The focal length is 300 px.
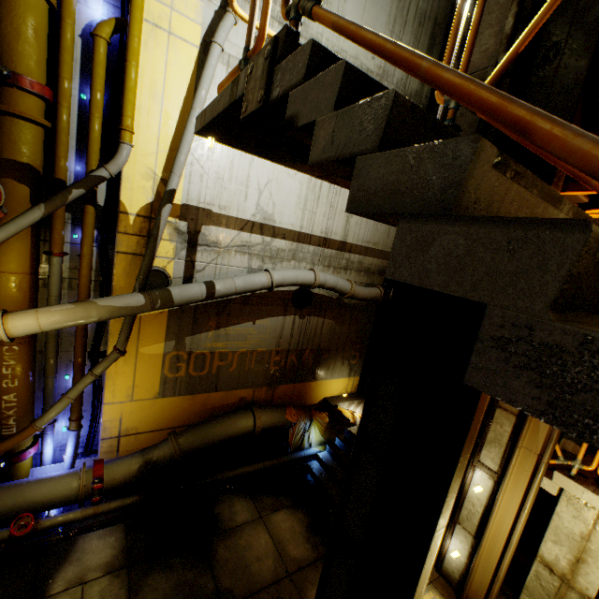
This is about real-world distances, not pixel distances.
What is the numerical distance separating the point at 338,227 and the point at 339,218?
1.03 feet

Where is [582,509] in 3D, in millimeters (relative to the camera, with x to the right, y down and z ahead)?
(5402, 4009, 5715)

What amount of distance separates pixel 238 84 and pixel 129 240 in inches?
228

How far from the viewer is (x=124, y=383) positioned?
8031 mm

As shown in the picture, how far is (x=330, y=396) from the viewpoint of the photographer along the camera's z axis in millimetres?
12367

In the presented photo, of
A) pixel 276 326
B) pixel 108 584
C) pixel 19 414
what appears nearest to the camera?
pixel 108 584

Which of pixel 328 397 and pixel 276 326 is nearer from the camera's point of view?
pixel 276 326

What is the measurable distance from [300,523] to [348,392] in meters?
5.83

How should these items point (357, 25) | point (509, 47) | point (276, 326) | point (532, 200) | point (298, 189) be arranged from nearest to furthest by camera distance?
1. point (532, 200)
2. point (357, 25)
3. point (509, 47)
4. point (298, 189)
5. point (276, 326)

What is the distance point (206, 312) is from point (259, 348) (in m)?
2.27

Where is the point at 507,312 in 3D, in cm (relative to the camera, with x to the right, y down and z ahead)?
(55, 3, 80)

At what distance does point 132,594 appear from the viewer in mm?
5680

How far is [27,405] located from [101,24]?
330 inches

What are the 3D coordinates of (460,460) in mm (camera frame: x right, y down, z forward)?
(1843, 1854, 3439)

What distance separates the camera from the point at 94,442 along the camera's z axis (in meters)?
8.43

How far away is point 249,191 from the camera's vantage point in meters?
8.46

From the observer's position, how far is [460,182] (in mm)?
927

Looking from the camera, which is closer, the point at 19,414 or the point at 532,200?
the point at 532,200

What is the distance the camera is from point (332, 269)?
10.8 metres

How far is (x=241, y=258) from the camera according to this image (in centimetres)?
884

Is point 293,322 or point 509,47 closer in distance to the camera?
point 509,47

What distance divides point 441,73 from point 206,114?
3212mm

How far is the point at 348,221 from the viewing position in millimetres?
10570
